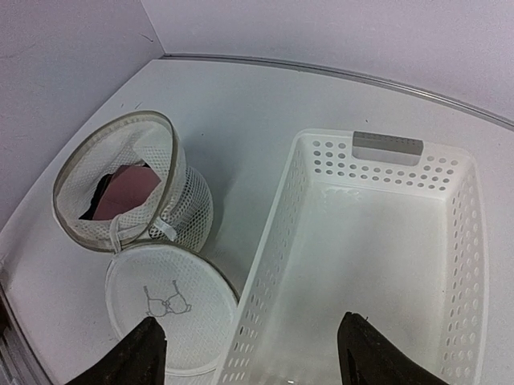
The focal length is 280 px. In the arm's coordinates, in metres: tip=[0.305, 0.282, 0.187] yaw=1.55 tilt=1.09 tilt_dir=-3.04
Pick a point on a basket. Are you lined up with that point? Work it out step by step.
Basket: at (175, 212)
Going straight down, the gripper lands at: (296, 350)
Gap right in the image ≈ -0.108 m
Gap up in the image ≈ 0.133 m
Image right, in the arm's axes = (cos(yaw), sin(yaw)) = (cos(1.55), sin(1.55)) = (0.021, 1.000)
Image up, in the arm's axes = (-sin(yaw), cos(yaw)) = (-1.000, 0.021)
Move = gap right × image right + gap up × image up = -0.108 × (0.021, 1.000) + 0.133 × (-1.000, 0.021) = (-0.135, -0.105) m
New position = tip + move = (0.305, 0.282) + (-0.135, -0.105) = (0.170, 0.177) m
Length of the move = √((-0.135)² + (-0.105)²) = 0.171 m
Lined up (within 0.02 m)? 0.171 ≥ 0.02, so no
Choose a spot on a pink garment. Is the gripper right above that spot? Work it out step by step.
Pink garment: at (132, 184)
Going straight down, the gripper lands at: (296, 350)
Gap right in the image ≈ -0.180 m
Gap up in the image ≈ 0.185 m
Image right, in the arm's axes = (cos(yaw), sin(yaw)) = (cos(1.55), sin(1.55)) = (0.021, 1.000)
Image up, in the arm's axes = (-sin(yaw), cos(yaw)) = (-1.000, 0.021)
Move = gap right × image right + gap up × image up = -0.180 × (0.021, 1.000) + 0.185 × (-1.000, 0.021) = (-0.189, -0.176) m
New position = tip + move = (0.305, 0.282) + (-0.189, -0.176) = (0.116, 0.106) m
Length of the move = √((-0.189)² + (-0.176)²) = 0.258 m
Lined up (within 0.02 m)? 0.258 ≥ 0.02, so no
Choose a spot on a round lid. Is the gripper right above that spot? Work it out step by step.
Round lid: at (159, 281)
Going straight down, the gripper lands at: (296, 350)
Gap right in the image ≈ -0.131 m
Gap up in the image ≈ 0.068 m
Image right, in the arm's axes = (cos(yaw), sin(yaw)) = (cos(1.55), sin(1.55)) = (0.021, 1.000)
Image up, in the arm's axes = (-sin(yaw), cos(yaw)) = (-1.000, 0.021)
Move = gap right × image right + gap up × image up = -0.131 × (0.021, 1.000) + 0.068 × (-1.000, 0.021) = (-0.071, -0.130) m
New position = tip + move = (0.305, 0.282) + (-0.071, -0.130) = (0.234, 0.152) m
Length of the move = √((-0.071)² + (-0.130)²) = 0.148 m
Lined up (within 0.02 m)? 0.148 ≥ 0.02, so no
